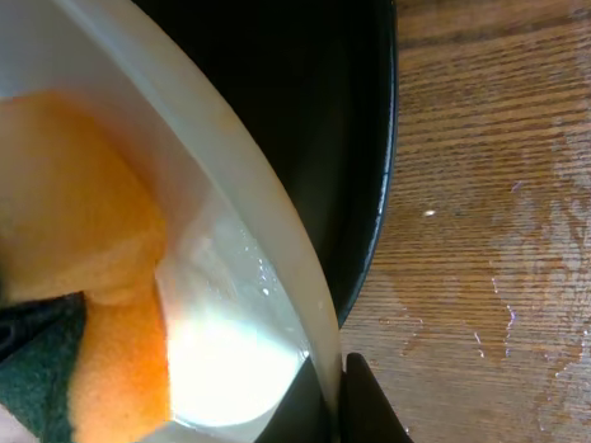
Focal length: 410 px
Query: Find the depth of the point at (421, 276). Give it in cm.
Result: It's roughly 14.4 cm from the lens.
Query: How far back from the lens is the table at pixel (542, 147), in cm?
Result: Maybe 10.9 cm.
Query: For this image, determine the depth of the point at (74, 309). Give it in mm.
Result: Estimated at 107 mm.
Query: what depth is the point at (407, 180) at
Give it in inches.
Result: I'd say 5.1 in.
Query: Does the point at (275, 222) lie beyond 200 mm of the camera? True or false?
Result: False.
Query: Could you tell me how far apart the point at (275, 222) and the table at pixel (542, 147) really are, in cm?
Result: About 7.7 cm, straight-line.
